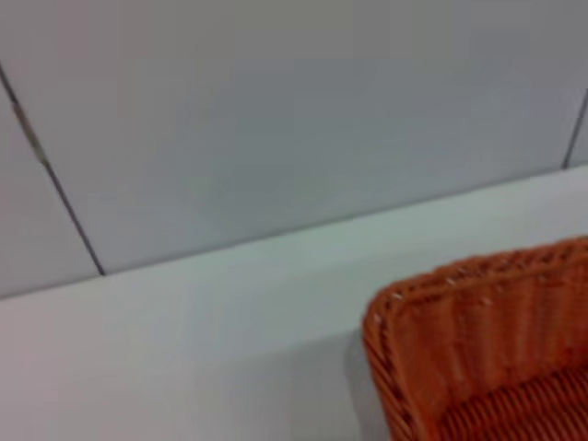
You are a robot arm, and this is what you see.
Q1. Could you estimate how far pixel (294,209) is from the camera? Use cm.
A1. 47.7cm

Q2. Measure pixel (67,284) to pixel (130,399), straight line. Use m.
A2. 0.131m

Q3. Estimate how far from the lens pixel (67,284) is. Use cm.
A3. 47.4cm

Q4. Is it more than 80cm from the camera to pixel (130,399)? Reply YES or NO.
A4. NO

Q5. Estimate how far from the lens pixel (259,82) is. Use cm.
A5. 38.0cm

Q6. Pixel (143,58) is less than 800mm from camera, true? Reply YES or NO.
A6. YES

